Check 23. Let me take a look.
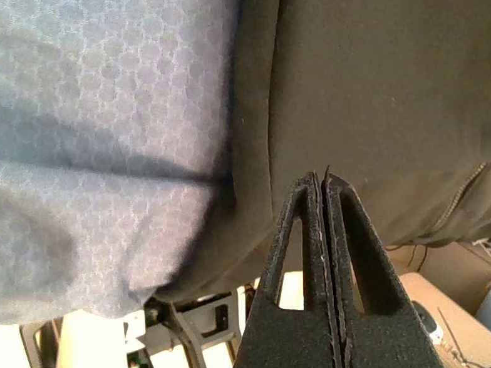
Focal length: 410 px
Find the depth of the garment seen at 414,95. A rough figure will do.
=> I'd estimate 8 inches.
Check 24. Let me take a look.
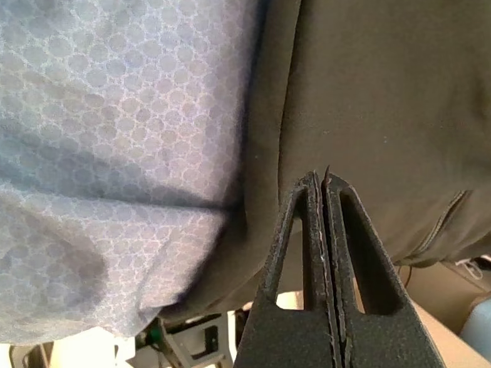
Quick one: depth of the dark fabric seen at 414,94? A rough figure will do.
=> 8 inches, roughly.
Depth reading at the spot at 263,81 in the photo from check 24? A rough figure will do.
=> Around 7 inches.
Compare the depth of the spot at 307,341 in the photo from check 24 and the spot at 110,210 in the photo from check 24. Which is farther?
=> My answer is the spot at 110,210 in the photo from check 24.
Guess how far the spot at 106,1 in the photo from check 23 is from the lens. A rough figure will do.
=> Roughly 5 inches from the viewpoint.
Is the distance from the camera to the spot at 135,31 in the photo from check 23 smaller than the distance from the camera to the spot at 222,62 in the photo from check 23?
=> yes
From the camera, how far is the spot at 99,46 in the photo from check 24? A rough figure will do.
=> I'd say 6 inches.
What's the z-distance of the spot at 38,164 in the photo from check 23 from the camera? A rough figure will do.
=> Maybe 6 inches.
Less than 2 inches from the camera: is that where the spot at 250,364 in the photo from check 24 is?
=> no
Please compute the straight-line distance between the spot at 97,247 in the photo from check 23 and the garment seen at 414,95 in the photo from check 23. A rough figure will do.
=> roughly 6 inches
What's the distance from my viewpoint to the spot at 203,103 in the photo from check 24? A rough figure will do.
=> Somewhere near 7 inches.
